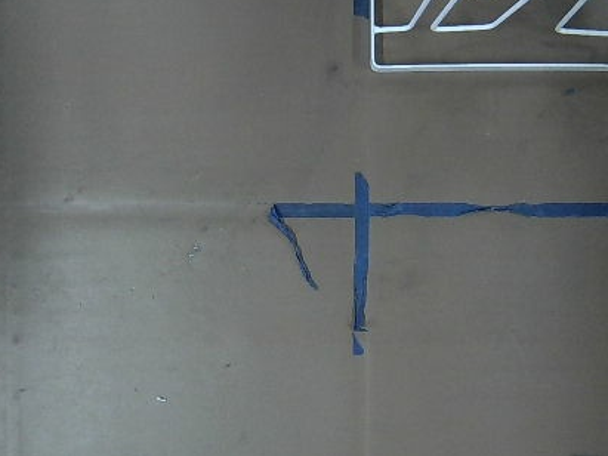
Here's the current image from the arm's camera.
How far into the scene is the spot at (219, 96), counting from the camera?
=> 48.4 centimeters
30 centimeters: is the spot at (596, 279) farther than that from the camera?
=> yes
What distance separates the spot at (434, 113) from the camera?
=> 48.1 centimeters
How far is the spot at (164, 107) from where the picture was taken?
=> 48.4 centimeters
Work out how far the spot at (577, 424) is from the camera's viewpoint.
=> 48.6 centimeters
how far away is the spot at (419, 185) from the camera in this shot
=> 48.3 centimeters
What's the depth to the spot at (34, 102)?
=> 48.6 centimeters
